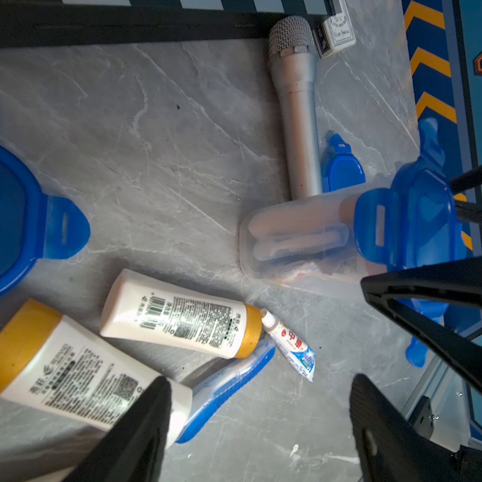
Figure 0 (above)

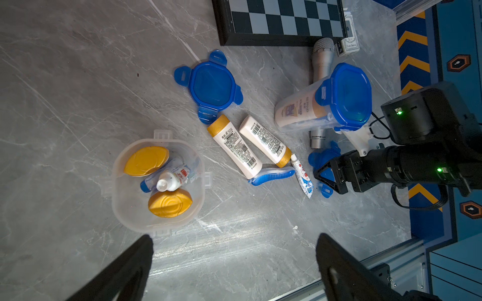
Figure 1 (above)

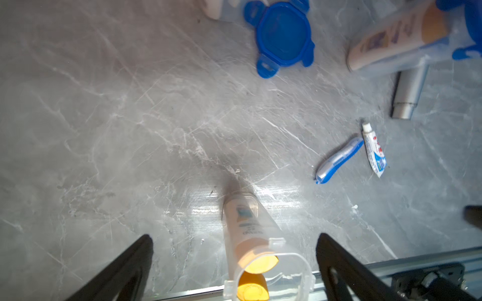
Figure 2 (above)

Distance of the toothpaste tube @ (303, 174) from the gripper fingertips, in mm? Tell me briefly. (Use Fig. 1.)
About 306 mm.
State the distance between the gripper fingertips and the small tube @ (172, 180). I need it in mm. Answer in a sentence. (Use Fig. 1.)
The fingertips are 94 mm from the small tube @ (172, 180).
